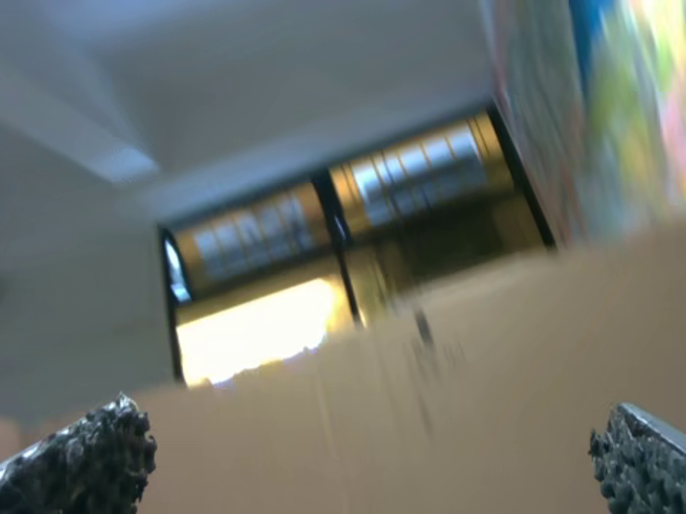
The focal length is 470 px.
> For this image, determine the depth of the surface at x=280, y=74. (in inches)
The distance from the camera to the surface at x=280, y=74 is 110.1 in.
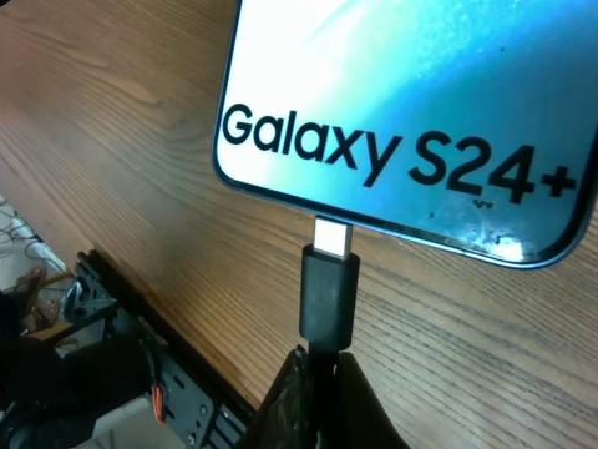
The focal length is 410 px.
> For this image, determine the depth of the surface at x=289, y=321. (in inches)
The distance from the camera to the surface at x=289, y=321 is 13.0 in.
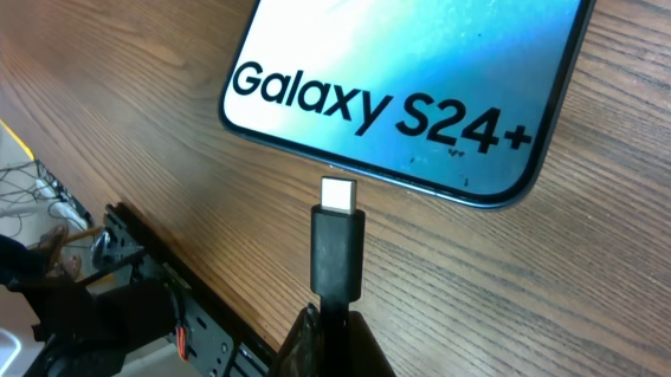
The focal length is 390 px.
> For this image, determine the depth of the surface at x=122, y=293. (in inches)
The distance from the camera to the surface at x=122, y=293 is 14.3 in.
